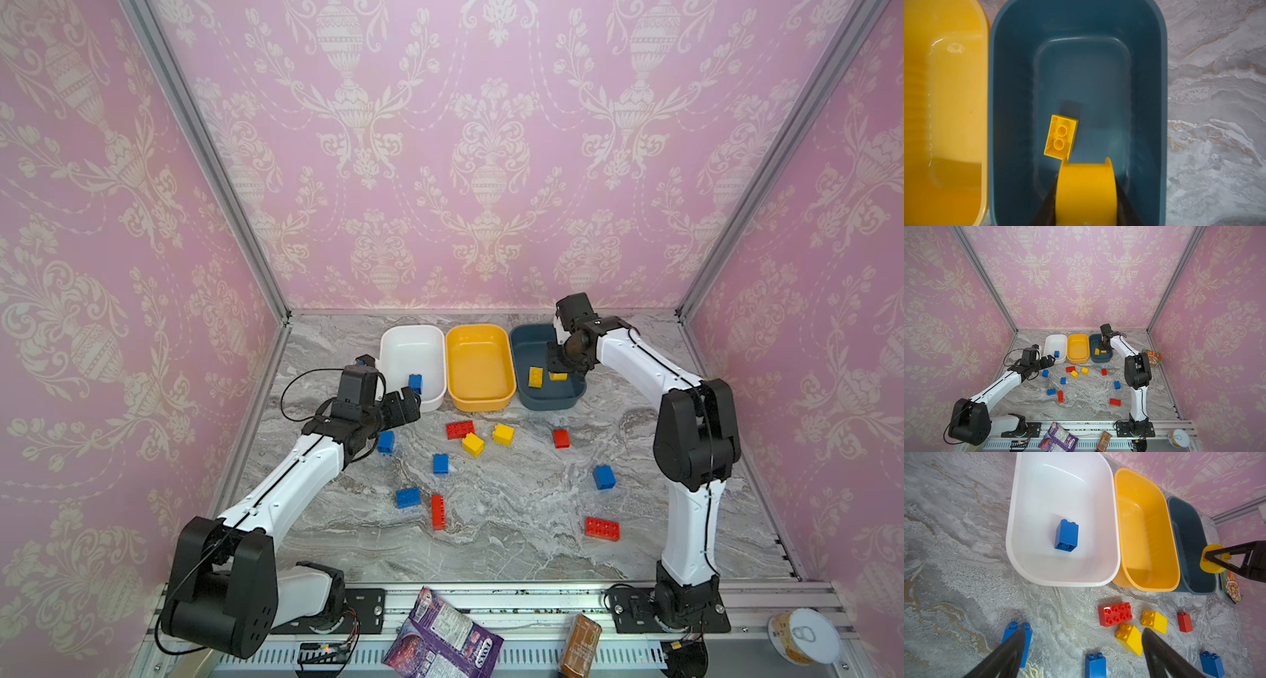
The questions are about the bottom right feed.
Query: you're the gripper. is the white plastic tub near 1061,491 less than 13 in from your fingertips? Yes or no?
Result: yes
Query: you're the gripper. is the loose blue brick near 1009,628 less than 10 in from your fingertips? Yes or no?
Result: yes
